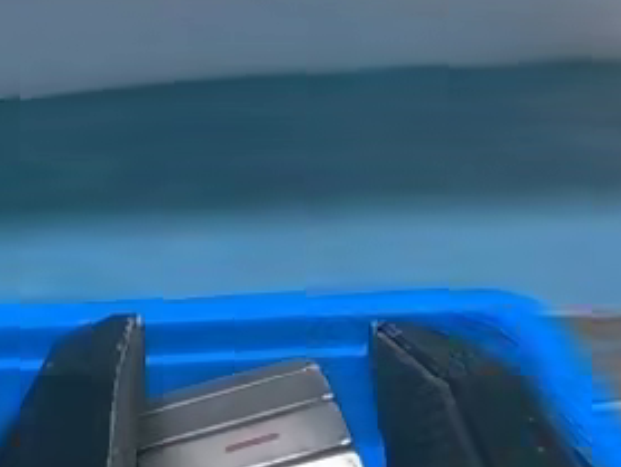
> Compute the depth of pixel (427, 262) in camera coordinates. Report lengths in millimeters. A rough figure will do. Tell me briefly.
Estimated at 420 millimeters.
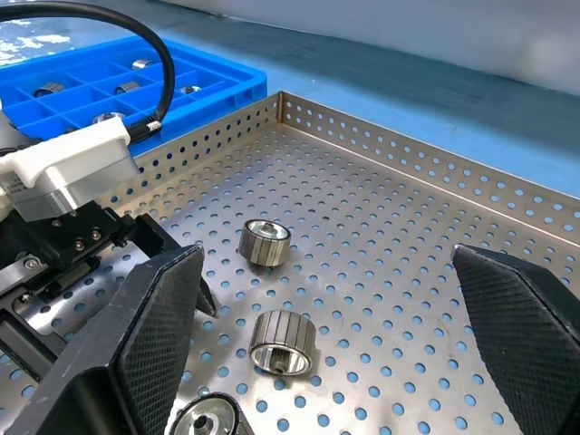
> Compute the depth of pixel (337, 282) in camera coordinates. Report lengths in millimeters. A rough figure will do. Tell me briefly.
Estimated at 251 millimeters.
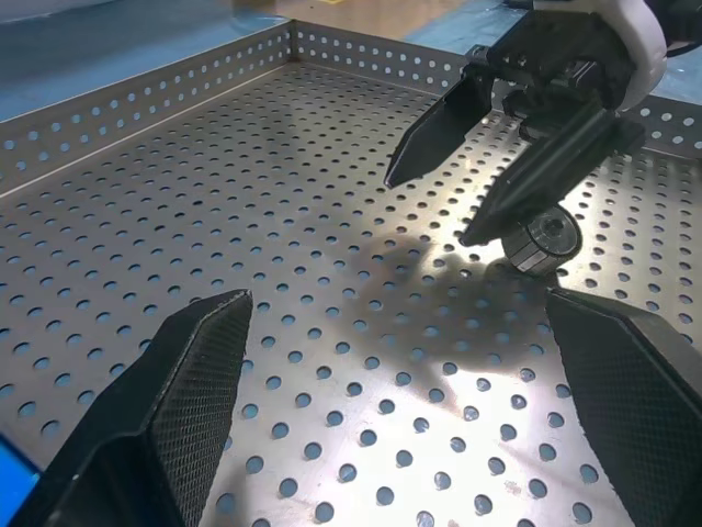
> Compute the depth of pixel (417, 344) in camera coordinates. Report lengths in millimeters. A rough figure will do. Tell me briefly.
Estimated at 193 millimeters.
